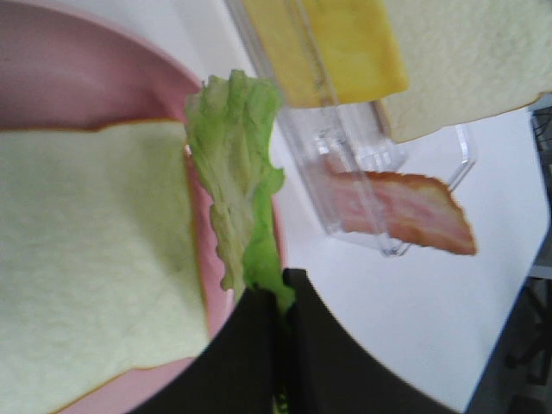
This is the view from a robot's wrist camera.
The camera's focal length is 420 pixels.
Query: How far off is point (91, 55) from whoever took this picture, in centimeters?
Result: 16.5
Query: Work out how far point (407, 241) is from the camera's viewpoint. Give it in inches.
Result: 9.2
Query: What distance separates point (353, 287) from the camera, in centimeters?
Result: 30.4
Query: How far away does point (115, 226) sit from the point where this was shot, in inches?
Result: 6.4
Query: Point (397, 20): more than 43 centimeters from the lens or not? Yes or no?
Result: no
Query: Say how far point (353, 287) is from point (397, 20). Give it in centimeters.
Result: 18.4
